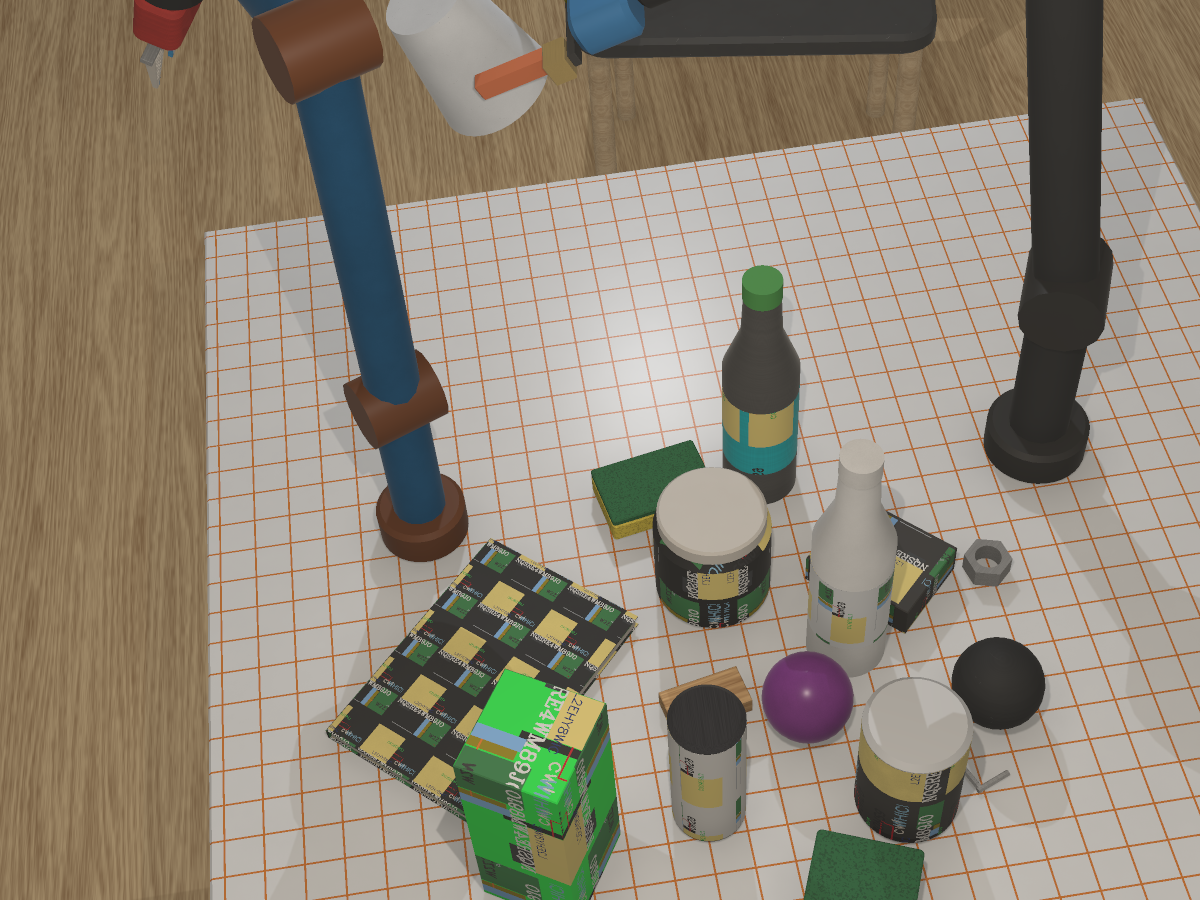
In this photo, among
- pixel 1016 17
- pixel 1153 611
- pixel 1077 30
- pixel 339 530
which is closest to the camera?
pixel 1077 30

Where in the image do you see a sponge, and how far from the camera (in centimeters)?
[640, 486], 144.6 centimeters

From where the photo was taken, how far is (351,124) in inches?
43.38

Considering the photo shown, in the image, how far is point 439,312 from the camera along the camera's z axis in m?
1.615

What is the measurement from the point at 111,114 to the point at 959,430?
5.888 feet

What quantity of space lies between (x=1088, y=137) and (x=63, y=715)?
1456 mm

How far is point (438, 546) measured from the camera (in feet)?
4.684

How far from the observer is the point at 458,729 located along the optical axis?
1.332m

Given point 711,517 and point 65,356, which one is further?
point 65,356

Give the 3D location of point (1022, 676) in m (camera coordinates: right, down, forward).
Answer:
(0.300, 0.161, 1.274)

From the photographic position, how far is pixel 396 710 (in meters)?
1.345

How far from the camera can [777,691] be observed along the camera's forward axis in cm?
128.5

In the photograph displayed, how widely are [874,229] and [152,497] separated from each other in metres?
1.125

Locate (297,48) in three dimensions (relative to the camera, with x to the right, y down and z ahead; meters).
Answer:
(-0.175, -0.233, 1.041)

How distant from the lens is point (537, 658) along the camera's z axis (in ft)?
4.484

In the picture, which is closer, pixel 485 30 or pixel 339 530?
pixel 485 30

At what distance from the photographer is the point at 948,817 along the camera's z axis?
4.109 feet

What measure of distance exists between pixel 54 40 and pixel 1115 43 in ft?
5.627
